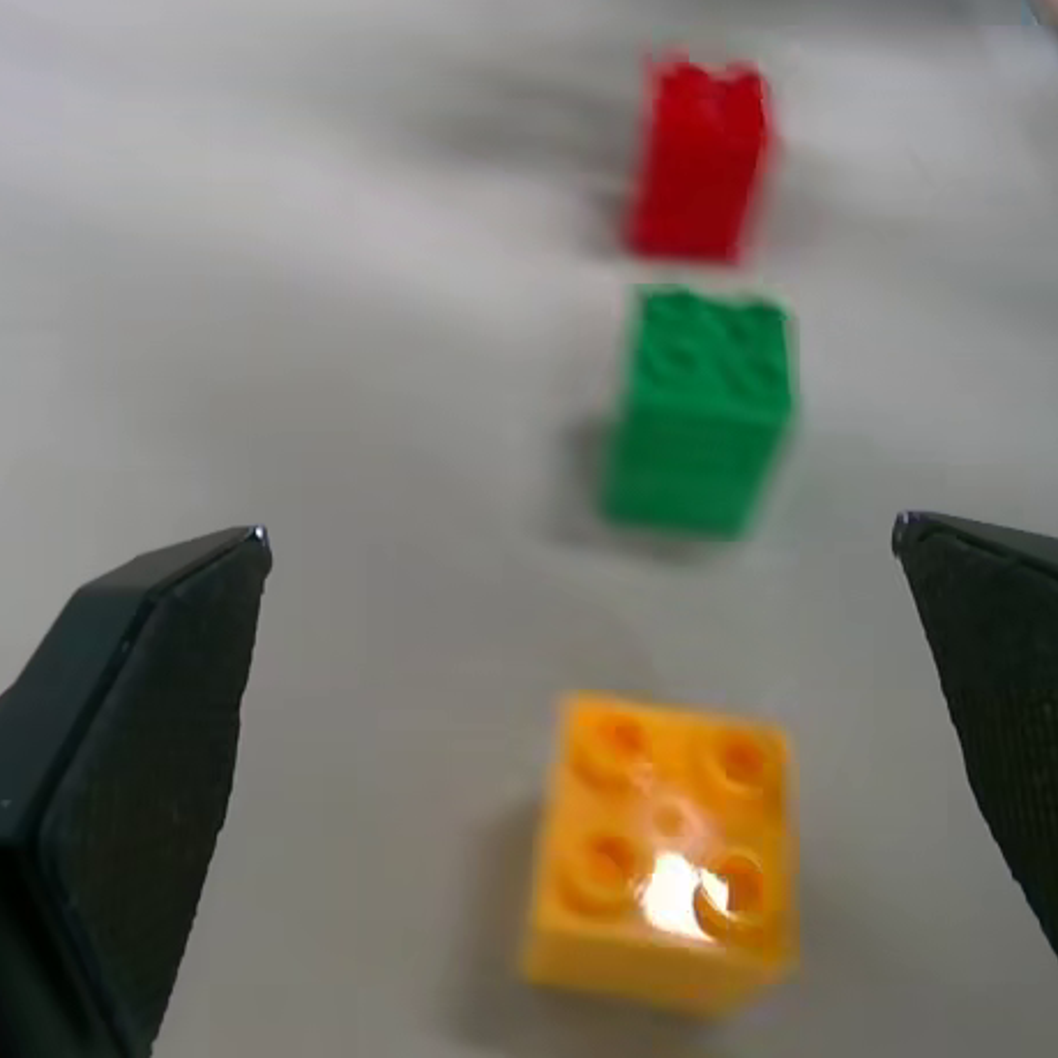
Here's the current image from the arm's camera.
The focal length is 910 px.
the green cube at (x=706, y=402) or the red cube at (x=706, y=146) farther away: red cube
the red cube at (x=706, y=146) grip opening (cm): 2.9
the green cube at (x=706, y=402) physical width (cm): 3.0
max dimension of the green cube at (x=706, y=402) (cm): 4.5
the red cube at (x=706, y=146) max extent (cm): 4.3
